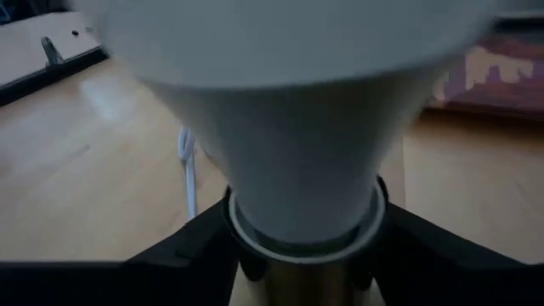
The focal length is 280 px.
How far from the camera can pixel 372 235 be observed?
0.074 meters

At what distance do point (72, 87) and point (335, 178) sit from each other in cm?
44.6

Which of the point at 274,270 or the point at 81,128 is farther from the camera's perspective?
the point at 81,128

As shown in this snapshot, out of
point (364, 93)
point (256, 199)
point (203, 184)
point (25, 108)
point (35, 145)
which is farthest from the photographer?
point (25, 108)

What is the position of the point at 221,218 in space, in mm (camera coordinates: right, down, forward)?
(-15, 18, 80)

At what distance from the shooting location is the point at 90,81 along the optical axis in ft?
1.291

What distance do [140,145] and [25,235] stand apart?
98 millimetres

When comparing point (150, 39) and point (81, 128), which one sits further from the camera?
point (81, 128)

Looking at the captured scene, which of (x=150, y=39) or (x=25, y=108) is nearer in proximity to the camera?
(x=150, y=39)

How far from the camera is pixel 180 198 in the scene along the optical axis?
0.180 m

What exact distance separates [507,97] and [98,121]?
364mm

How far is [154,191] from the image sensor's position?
18.8 centimetres

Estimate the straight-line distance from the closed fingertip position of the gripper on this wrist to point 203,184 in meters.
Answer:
0.098

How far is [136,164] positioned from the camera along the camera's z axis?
21.6 centimetres

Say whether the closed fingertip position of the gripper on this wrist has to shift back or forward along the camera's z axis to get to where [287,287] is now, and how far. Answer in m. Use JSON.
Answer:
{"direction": "back", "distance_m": 0.031}

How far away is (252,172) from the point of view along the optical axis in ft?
0.182

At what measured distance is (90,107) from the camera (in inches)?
12.47

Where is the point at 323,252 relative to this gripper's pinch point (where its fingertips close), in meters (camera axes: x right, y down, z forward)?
(0.003, 0.006, -0.039)

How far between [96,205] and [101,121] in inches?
5.40

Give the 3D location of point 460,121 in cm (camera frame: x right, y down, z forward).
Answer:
(14.8, -2.8, 21.7)

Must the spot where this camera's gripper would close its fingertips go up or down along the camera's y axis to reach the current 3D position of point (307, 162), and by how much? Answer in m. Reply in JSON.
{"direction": "up", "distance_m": 0.018}

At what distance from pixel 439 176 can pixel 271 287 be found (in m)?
0.140

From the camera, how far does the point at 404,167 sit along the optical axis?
0.182 metres

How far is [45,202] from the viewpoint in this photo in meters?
0.190

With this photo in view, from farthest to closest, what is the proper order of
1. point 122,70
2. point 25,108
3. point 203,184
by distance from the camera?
1. point 122,70
2. point 25,108
3. point 203,184

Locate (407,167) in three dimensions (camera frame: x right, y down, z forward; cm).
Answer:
(8.8, 0.8, 18.1)

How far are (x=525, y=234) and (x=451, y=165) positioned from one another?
0.056 meters
